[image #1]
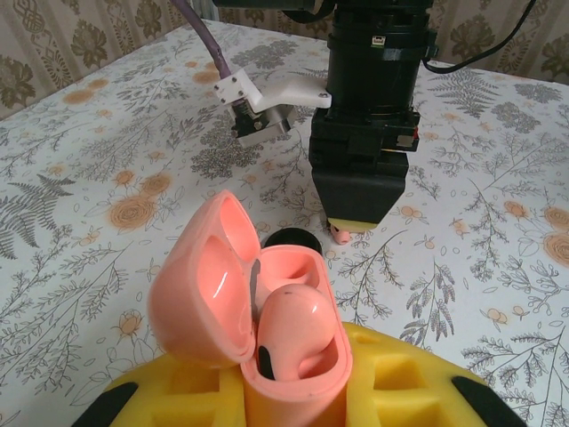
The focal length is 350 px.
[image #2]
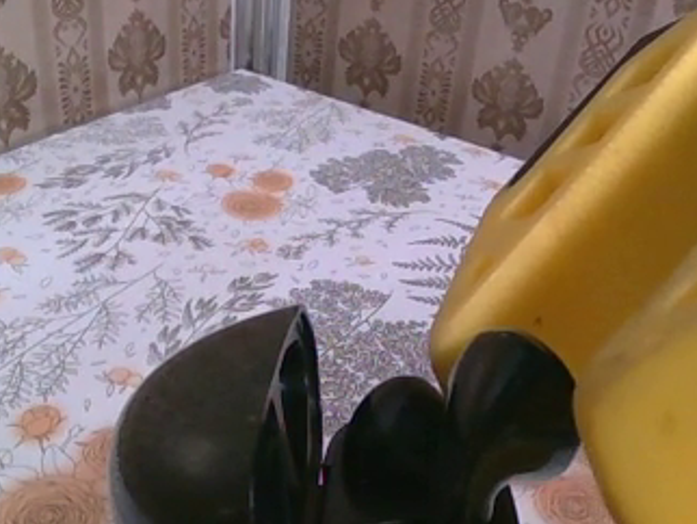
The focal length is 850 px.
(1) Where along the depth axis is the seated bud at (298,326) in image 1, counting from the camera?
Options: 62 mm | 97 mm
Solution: 62 mm
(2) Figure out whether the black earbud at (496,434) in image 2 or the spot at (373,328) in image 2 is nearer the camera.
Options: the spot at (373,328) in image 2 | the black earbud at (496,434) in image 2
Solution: the black earbud at (496,434) in image 2
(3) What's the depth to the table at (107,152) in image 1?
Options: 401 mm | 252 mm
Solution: 401 mm
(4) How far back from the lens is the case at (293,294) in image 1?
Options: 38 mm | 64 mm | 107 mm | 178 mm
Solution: 64 mm
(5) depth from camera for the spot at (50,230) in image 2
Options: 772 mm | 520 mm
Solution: 520 mm
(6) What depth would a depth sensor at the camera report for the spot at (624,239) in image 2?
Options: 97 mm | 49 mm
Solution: 97 mm
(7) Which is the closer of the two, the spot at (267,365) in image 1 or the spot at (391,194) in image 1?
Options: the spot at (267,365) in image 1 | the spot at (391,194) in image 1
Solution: the spot at (267,365) in image 1
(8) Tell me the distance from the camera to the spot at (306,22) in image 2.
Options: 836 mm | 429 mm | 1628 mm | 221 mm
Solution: 836 mm
